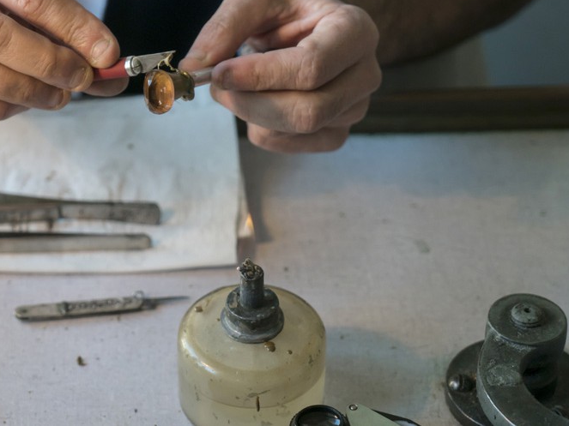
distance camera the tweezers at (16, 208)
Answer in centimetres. I'd estimate 71.1 centimetres.
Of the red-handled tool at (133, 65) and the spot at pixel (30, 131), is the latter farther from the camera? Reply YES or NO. YES.
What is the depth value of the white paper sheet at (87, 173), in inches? 29.2 inches, roughly.
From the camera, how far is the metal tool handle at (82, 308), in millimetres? The metal tool handle at (82, 308) sits about 662 millimetres away.
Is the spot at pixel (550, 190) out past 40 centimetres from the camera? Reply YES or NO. YES.
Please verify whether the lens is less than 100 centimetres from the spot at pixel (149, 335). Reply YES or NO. YES.
